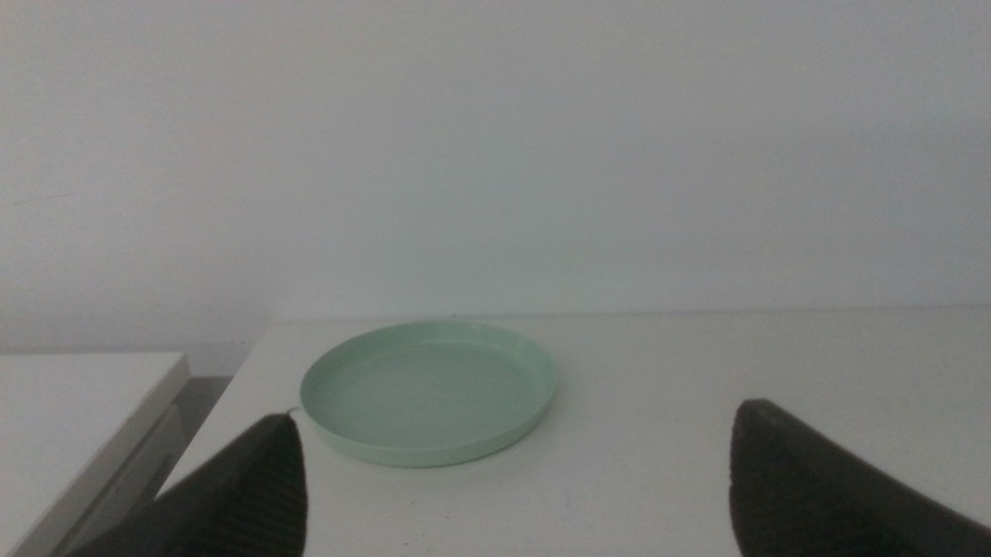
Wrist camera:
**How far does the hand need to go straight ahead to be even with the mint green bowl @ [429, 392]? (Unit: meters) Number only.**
0.365

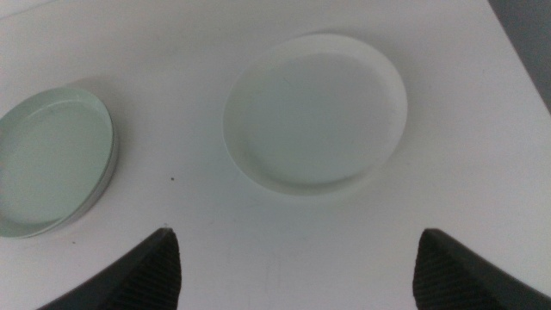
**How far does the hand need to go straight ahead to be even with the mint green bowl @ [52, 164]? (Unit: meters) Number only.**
0.325

